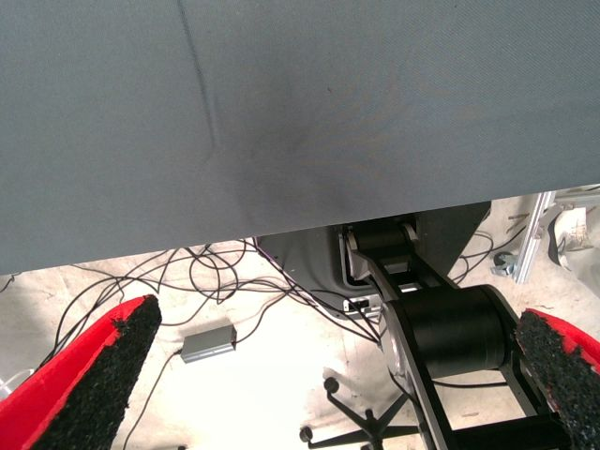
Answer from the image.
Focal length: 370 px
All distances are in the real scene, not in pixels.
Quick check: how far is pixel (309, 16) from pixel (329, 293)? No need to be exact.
Approximately 88 cm

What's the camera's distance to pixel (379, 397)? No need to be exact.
Approximately 180 cm

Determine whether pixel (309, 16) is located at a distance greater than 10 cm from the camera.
Yes

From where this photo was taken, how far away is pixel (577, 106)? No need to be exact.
Approximately 23 cm

